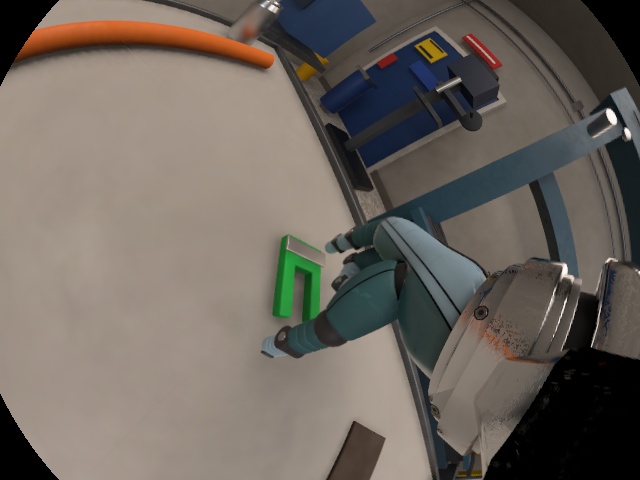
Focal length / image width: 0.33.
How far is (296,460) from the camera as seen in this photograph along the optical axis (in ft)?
0.36

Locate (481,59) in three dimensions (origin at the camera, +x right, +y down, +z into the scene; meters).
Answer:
(2.529, -2.826, 1.777)

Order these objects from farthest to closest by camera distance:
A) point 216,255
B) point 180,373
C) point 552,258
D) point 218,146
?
1. point 552,258
2. point 218,146
3. point 216,255
4. point 180,373

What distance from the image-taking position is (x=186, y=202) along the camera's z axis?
0.445ft

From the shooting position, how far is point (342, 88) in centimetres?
254.5

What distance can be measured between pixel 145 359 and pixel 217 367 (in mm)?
48

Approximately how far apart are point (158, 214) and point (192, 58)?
0.24m

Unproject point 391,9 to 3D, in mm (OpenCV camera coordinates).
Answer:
(1240, -3996, 1982)

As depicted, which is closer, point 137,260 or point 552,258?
point 137,260

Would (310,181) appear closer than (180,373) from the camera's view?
No

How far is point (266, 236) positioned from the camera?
18.5 centimetres

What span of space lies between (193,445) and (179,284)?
10.9 centimetres

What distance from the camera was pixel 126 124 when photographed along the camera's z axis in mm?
103

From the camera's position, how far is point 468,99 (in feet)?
5.50

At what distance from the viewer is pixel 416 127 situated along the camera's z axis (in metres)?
2.66

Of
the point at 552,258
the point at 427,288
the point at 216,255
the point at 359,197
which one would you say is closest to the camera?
the point at 427,288

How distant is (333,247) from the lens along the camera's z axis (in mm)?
176

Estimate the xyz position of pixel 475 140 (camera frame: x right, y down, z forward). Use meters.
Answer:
(2.204, -1.410, 2.238)

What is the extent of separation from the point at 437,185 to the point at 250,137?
3138 millimetres

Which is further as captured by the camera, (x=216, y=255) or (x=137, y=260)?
(x=216, y=255)

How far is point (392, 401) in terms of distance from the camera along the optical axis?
23.5cm

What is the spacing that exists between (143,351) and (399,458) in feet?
1.26

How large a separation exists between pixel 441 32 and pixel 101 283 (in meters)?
4.50
